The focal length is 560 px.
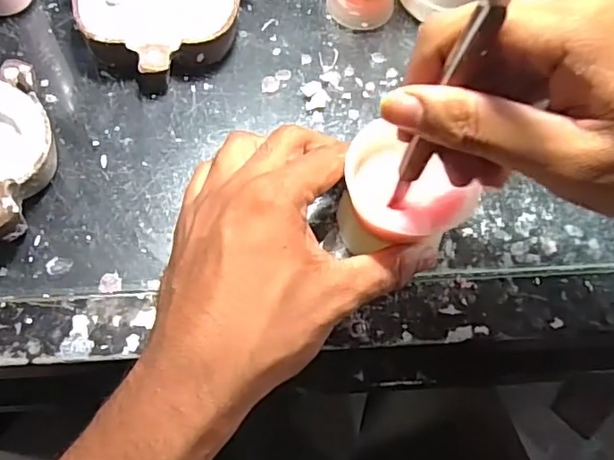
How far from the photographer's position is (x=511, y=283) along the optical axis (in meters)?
0.30

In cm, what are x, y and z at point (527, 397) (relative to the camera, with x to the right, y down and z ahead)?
(38.5, 29.2, 105.9)

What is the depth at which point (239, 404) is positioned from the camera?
0.23 metres

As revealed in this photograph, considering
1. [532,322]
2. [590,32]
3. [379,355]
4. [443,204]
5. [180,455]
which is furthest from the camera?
[379,355]

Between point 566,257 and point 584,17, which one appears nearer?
point 584,17

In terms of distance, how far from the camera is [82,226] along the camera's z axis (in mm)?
293

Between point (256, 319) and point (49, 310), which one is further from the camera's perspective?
point (49, 310)

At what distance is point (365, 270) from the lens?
10.17 inches

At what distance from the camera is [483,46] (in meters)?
0.18

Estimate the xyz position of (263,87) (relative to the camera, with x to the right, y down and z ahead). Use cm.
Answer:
(-2.7, -8.9, 33.8)

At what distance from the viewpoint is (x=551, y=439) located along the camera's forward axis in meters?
1.05

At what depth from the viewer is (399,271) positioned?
0.879ft

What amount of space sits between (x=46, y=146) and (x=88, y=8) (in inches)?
3.69

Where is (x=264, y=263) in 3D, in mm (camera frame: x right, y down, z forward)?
(-18, 14, 233)

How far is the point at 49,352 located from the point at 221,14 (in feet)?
0.69

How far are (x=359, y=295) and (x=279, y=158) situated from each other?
0.244 ft

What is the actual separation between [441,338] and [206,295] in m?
0.12

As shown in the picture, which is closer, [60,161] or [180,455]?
[180,455]

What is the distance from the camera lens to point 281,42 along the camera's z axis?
13.97 inches

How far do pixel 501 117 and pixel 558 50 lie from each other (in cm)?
2.5

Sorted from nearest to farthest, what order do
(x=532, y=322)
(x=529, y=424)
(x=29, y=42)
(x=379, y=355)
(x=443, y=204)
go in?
(x=443, y=204) < (x=532, y=322) < (x=29, y=42) < (x=379, y=355) < (x=529, y=424)

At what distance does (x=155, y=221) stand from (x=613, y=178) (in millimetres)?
212

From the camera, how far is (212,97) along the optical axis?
333 mm
